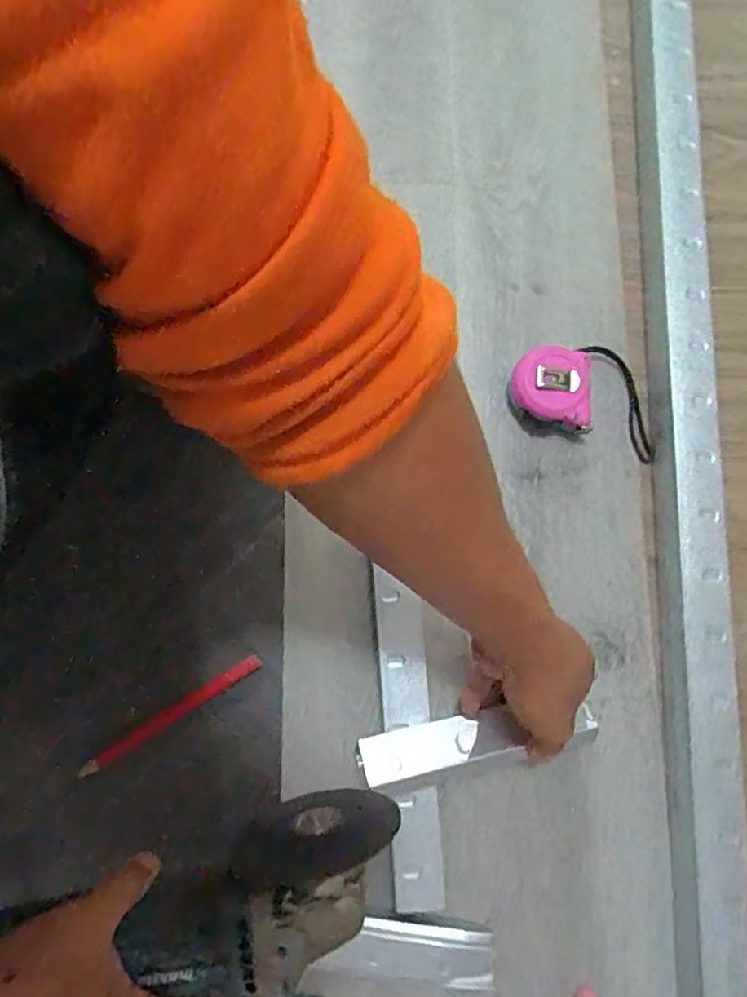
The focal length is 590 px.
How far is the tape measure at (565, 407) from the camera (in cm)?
50.7
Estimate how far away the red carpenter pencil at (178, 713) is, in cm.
47.4
